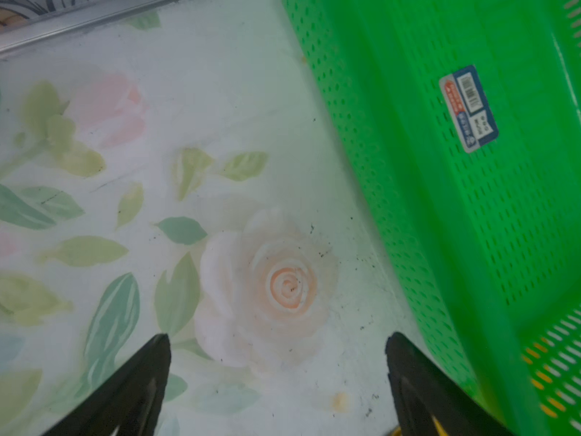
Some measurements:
How much does the wrist need to advance for the fingertips to be even with the green perforated basket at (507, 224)?
=> Roughly 10.3 centimetres.
Does the green perforated basket appear on the right-hand side relative to the gripper?
=> Yes.
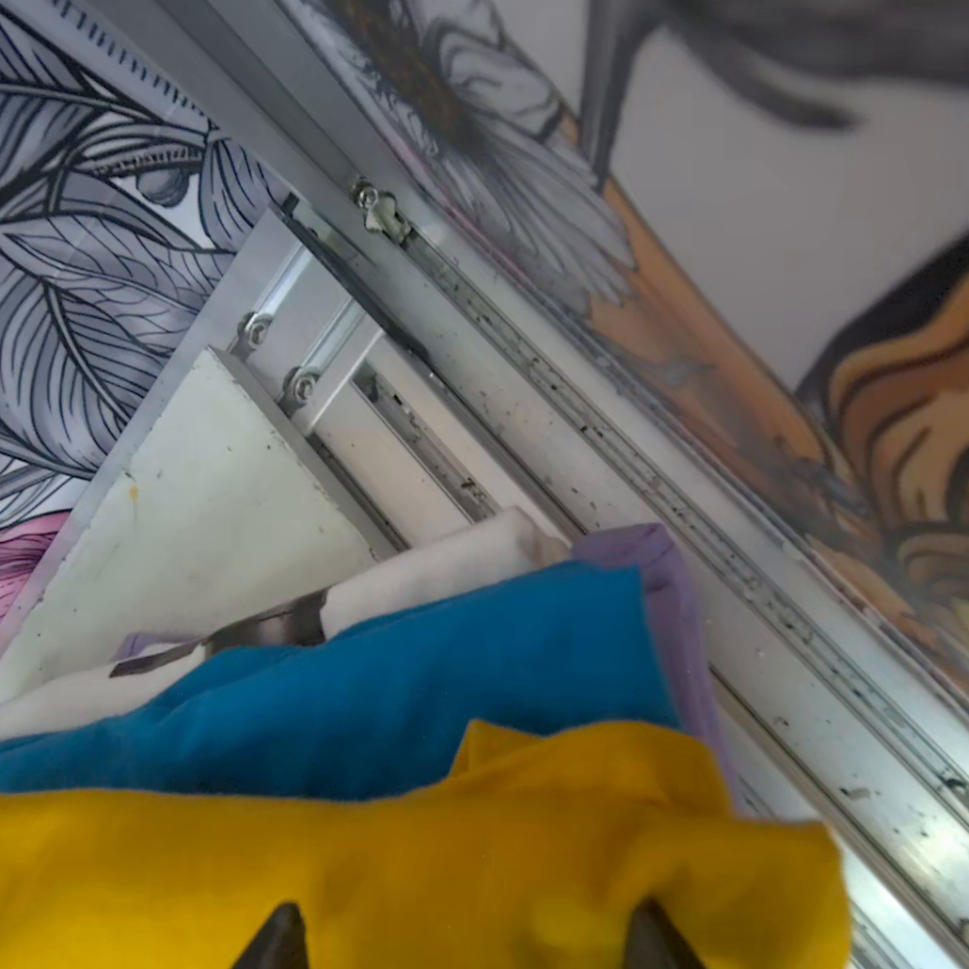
How much does the wrist need to advance for the fingertips to be even with the yellow shirt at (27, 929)?
=> Roughly 2.3 centimetres.
Does the yellow shirt appear on the right-hand side relative to the gripper?
=> No.
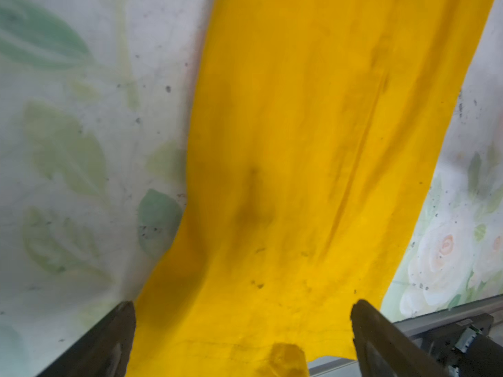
How much does the wrist need to advance for the fingertips to be even with the yellow cloth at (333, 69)?
=> Roughly 8.1 centimetres.
Does the yellow cloth appear on the right-hand side relative to the gripper?
=> Yes.
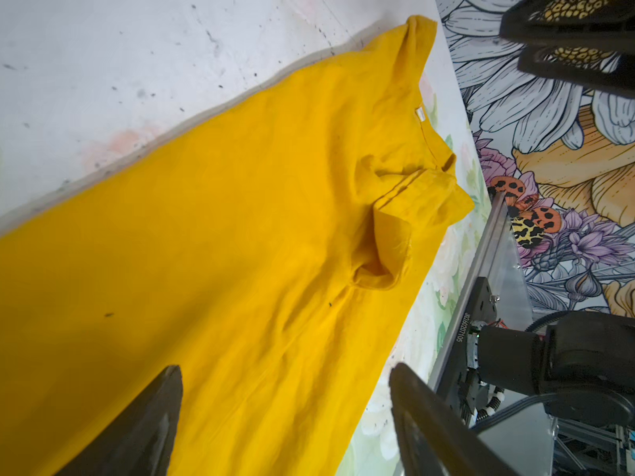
How much does the wrist need to advance for the fingertips to be even with the yellow cloth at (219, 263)?
=> Roughly 5.2 centimetres.
Does the yellow cloth appear on the right-hand side relative to the gripper?
=> No.
